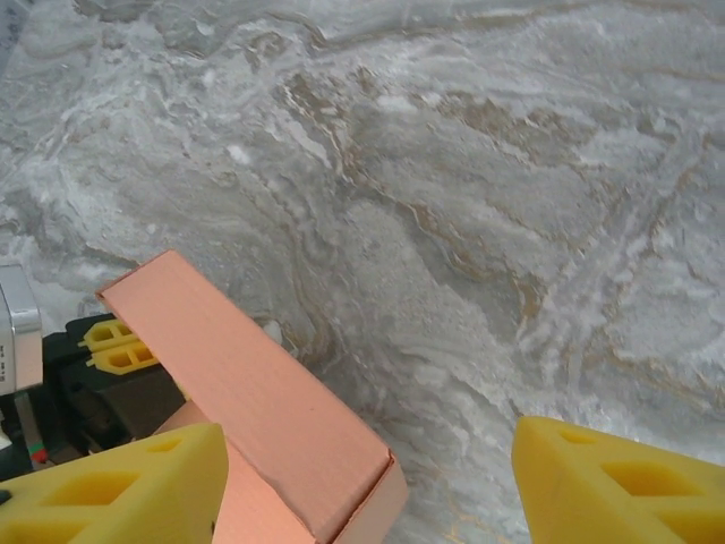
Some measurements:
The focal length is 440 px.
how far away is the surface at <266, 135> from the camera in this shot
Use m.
0.419 meters
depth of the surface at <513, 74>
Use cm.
35.1 centimeters
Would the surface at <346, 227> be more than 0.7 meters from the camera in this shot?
nope
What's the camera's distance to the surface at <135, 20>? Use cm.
53.7 centimeters
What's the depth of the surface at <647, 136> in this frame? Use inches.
12.0 inches
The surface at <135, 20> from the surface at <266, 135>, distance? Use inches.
11.2 inches
